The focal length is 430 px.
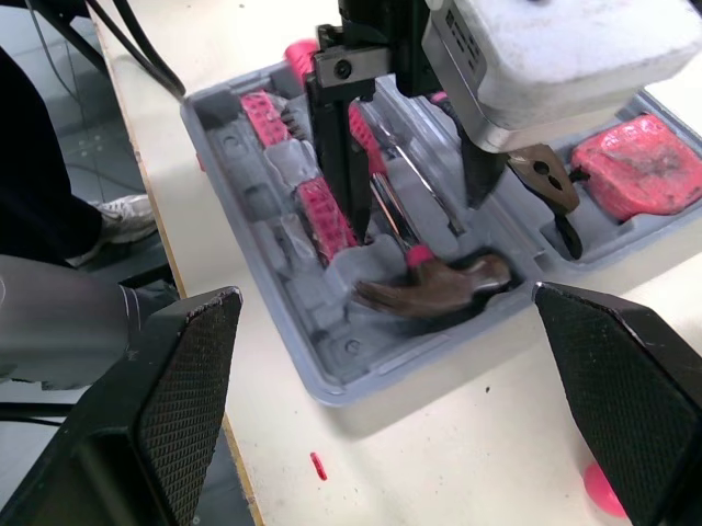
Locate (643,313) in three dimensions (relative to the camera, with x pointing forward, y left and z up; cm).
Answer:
(7.3, -5.0, -0.8)

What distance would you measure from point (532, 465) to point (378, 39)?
0.577 feet

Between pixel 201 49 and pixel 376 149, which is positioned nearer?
pixel 376 149

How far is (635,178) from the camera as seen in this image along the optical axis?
0.22 m

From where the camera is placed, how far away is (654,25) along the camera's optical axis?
86 mm

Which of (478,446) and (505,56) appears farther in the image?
(478,446)

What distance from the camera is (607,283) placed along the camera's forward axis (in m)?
0.21

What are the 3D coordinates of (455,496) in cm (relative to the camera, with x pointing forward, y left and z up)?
(17.6, -4.3, -9.6)

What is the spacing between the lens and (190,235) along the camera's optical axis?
0.786 feet

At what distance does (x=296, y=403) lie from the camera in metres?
0.20

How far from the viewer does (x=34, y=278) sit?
1.042ft

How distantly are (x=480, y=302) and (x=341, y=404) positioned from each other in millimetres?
78

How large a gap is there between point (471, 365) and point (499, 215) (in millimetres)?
76

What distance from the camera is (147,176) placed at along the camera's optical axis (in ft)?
0.86

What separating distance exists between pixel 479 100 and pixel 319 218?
0.13 meters

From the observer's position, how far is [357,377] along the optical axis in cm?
18.2

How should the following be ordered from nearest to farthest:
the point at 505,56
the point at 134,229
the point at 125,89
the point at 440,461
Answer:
the point at 505,56 < the point at 440,461 < the point at 125,89 < the point at 134,229

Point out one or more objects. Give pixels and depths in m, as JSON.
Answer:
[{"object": "pink block", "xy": [641, 166], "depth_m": 0.221}]
